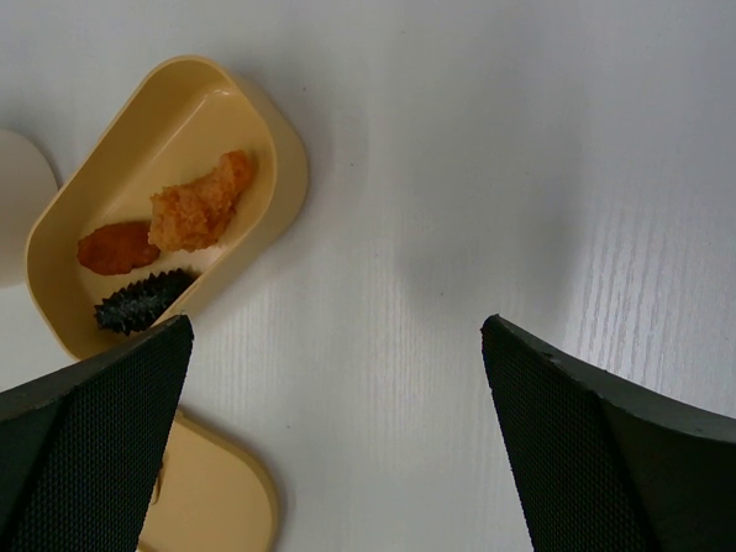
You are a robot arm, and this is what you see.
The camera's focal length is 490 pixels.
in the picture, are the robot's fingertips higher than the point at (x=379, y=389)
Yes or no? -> Yes.
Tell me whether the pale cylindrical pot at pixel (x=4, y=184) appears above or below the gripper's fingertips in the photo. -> Above.
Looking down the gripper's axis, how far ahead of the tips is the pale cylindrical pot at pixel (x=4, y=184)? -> Roughly 14.4 centimetres.
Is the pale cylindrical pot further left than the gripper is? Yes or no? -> Yes.
